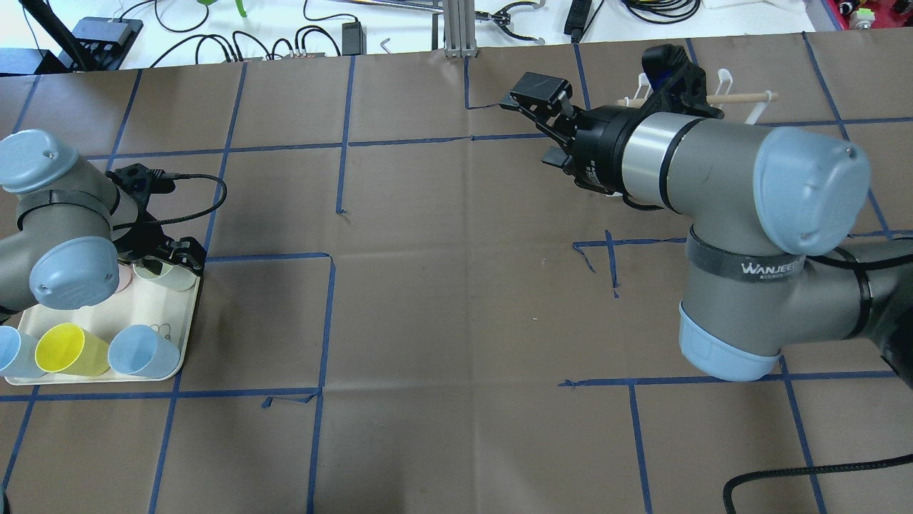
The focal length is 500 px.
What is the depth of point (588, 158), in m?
0.442
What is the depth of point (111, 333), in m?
0.850
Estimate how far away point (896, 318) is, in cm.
35.7
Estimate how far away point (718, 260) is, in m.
0.358
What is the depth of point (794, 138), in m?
0.318
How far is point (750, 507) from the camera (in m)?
0.701
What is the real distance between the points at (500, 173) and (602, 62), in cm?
34.7
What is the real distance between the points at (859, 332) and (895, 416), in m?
0.534
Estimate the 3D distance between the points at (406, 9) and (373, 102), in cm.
34.7
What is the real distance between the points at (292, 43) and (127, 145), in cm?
43.0
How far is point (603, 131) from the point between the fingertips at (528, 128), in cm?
15.1
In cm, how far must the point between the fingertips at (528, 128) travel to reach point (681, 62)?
18.1
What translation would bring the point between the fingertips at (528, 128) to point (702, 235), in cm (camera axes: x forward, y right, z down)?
-20.2, 10.0, 13.0
